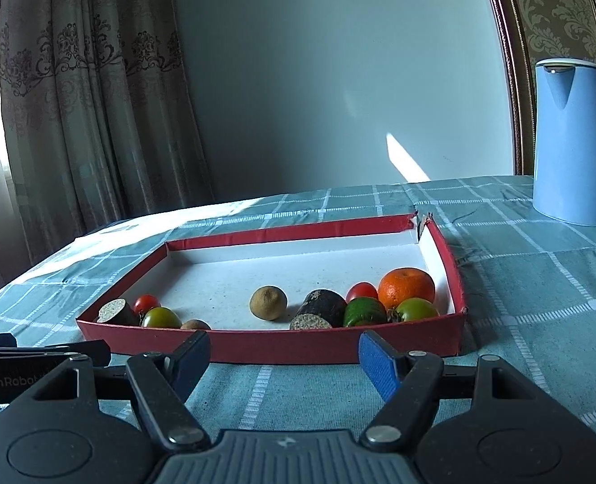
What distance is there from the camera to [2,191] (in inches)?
26.98

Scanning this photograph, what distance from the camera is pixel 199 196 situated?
1.397m

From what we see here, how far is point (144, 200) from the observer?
1.078 metres

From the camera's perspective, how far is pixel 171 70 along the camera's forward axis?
1.220 meters

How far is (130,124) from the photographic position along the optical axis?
100.1cm

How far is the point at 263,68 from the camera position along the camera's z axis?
44.72 inches

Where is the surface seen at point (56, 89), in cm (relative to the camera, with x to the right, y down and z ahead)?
(-74.1, -48.9, 76.4)

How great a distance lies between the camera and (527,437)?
46 millimetres

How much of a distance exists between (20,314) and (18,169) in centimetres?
62.8

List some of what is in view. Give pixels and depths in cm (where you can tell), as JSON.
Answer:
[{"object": "brown round fruit", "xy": [268, 302], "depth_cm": 25.9}, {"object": "shallow red tray", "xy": [271, 345], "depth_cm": 20.7}, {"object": "blue kettle", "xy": [574, 141]}]

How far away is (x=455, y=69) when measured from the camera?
862 mm

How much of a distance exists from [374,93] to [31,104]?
43.96 inches

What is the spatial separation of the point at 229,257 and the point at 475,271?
0.893 feet

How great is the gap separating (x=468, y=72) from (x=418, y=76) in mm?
164

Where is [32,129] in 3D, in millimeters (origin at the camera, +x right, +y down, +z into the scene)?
(-823, -365, 766)

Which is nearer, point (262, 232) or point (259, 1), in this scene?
point (262, 232)

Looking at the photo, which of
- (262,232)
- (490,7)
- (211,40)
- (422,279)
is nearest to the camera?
(422,279)

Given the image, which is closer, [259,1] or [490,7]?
[490,7]
